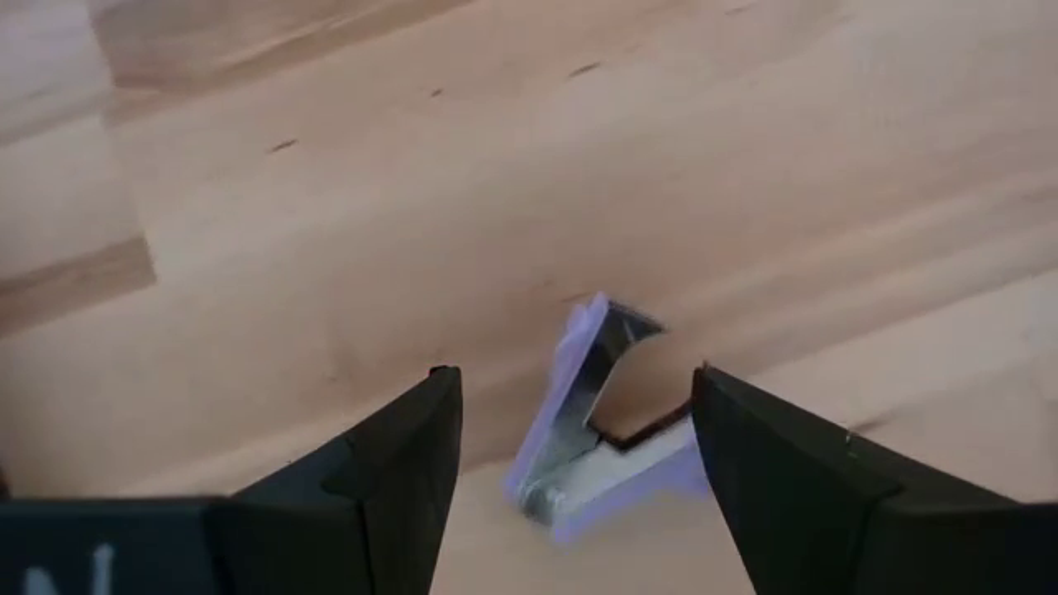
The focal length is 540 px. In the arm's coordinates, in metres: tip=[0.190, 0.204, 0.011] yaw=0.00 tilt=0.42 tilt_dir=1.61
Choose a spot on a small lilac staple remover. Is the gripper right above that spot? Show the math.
Small lilac staple remover: at (571, 433)
Spot straight below the gripper: (577, 388)
Gap right in the picture: about -0.001 m
Gap up in the picture: about -0.011 m
Picture right, in the arm's axes = (cos(yaw), sin(yaw)) = (cos(0.00), sin(0.00)) = (1.000, 0.000)
Picture up, in the arm's axes = (-sin(yaw), cos(yaw)) = (0.000, 1.000)
Move = gap right * picture right + gap up * picture up = -0.001 * (1.000, 0.000) + (-0.011) * (0.000, 1.000) = (-0.001, -0.011) m
New position = tip + move = (0.190, 0.204) + (-0.001, -0.011) = (0.189, 0.193) m
Length of the move = sqrt((-0.001)^2 + (-0.011)^2) = 0.011 m
Lined up (within 0.02 m)? 0.011 < 0.02, so yes
